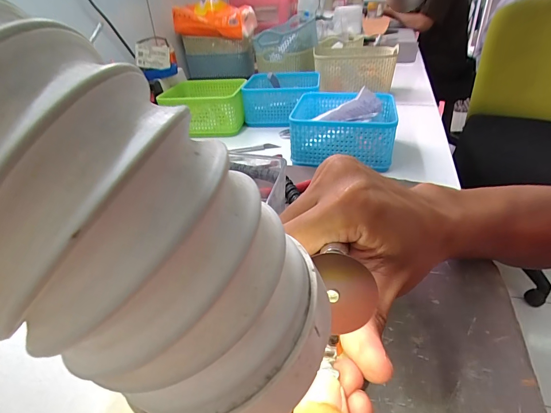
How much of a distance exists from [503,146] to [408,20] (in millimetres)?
687

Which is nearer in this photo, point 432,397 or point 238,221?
point 238,221

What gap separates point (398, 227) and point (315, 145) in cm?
25.8

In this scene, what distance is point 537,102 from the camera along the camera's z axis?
1.256 meters

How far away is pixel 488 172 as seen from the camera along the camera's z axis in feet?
4.002

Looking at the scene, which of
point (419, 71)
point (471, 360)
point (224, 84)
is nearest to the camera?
point (471, 360)

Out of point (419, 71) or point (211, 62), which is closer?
point (211, 62)

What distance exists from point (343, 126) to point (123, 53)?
48.0cm

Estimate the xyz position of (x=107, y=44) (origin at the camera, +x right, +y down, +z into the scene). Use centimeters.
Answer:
(-30.9, -29.8, 60.8)

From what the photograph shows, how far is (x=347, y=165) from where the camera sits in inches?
6.90

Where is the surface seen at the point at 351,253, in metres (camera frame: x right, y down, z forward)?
(0.039, 0.024, 0.169)

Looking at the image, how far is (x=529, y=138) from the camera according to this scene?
1.225m

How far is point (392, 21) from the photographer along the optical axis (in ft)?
4.753

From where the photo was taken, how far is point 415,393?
0.603ft

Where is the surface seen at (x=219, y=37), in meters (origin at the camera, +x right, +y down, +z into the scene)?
(-0.125, -0.379, 0.744)

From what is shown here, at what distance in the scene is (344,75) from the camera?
0.657 metres

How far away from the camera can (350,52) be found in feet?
2.083

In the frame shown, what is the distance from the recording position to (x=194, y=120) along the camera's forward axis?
52.5 centimetres

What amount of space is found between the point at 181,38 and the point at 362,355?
0.793m

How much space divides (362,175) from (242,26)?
0.647m

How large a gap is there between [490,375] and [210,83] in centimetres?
57.4

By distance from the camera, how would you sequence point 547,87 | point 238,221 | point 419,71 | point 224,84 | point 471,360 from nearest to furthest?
point 238,221 < point 471,360 < point 224,84 < point 419,71 < point 547,87

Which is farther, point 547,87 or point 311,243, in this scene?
point 547,87
